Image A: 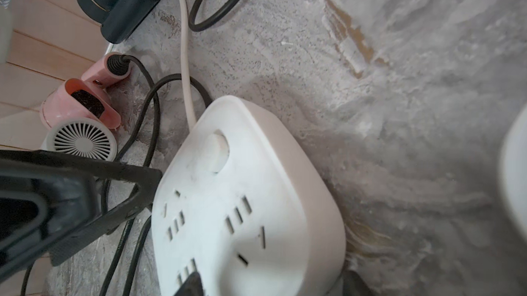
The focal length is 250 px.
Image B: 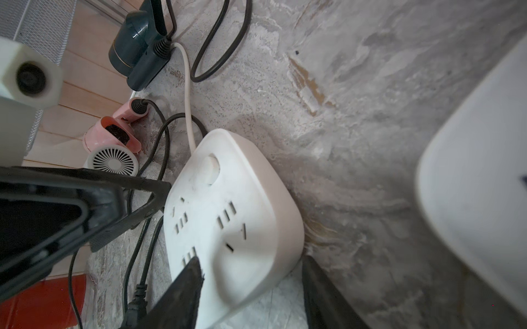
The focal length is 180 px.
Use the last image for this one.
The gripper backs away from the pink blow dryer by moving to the right.
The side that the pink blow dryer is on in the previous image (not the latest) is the left.
